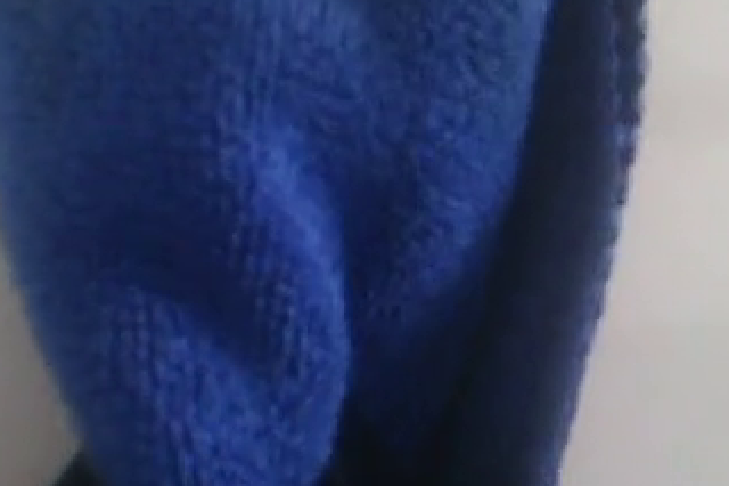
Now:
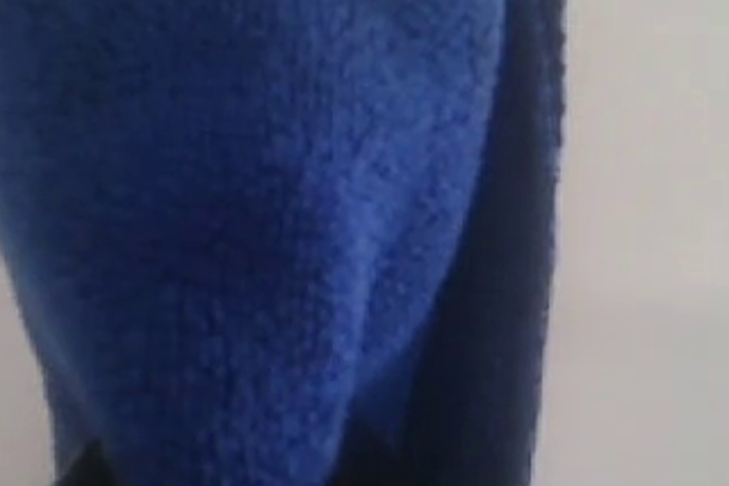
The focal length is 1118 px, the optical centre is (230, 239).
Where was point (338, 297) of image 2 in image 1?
moved
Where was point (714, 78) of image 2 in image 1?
out of view
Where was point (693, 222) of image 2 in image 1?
out of view
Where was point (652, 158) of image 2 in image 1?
out of view
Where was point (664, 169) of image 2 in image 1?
out of view
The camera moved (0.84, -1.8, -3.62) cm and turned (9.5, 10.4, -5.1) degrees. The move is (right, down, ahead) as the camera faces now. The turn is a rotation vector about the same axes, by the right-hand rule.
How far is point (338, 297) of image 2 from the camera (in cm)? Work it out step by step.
Match in image 1: it moved, so can't triangulate
Depth ≈ 9.8 cm
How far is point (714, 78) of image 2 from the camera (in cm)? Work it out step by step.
Match in image 1: out of view, so can't triangulate
Depth ≈ 27.9 cm
